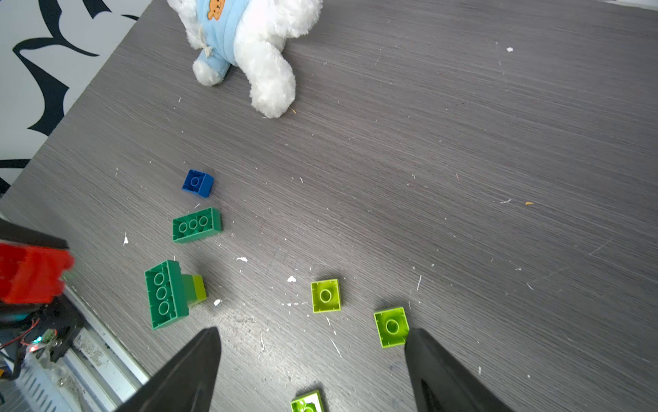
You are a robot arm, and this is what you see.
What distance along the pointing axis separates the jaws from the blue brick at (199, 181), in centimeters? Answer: About 26.2 cm
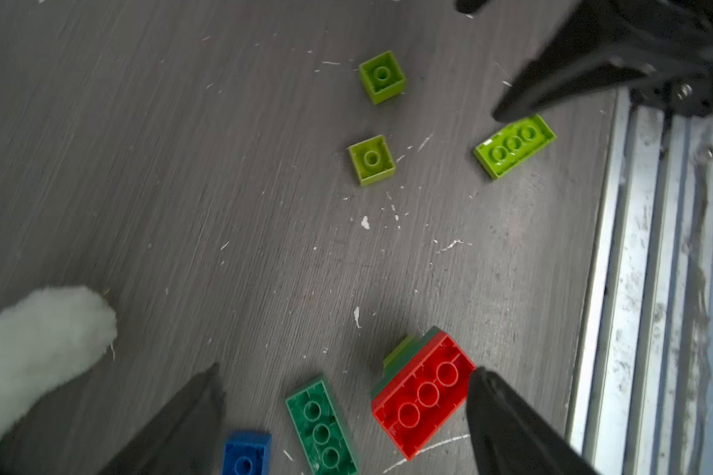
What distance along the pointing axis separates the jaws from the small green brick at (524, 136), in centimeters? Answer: About 23.2 cm
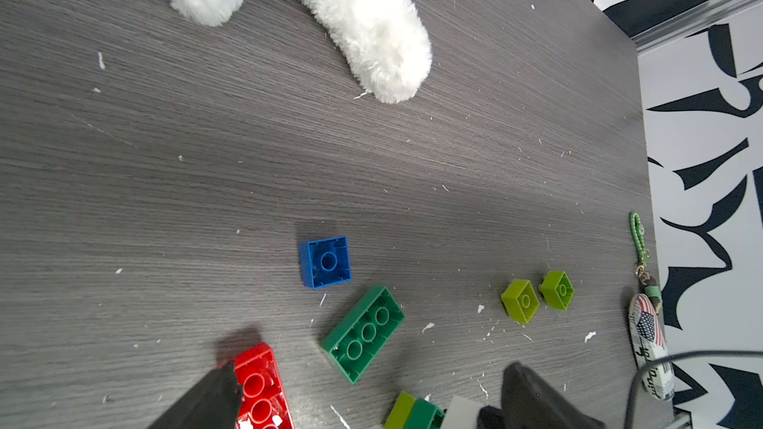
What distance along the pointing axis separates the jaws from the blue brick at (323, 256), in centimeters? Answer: About 12.6 cm
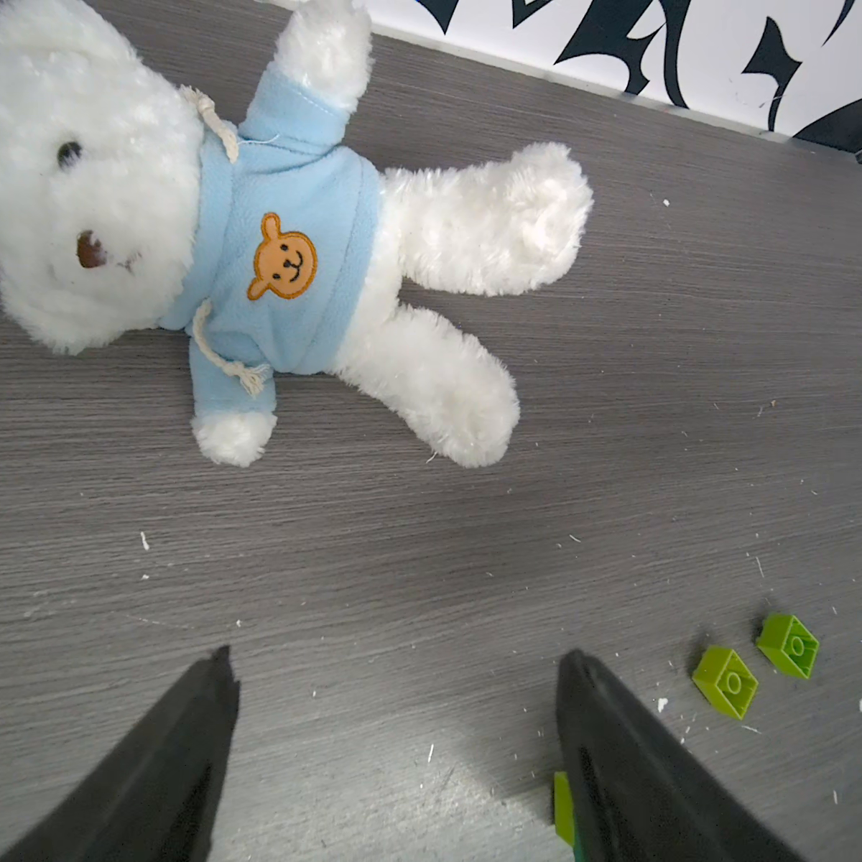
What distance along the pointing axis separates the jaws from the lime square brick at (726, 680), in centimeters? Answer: About 16.8 cm
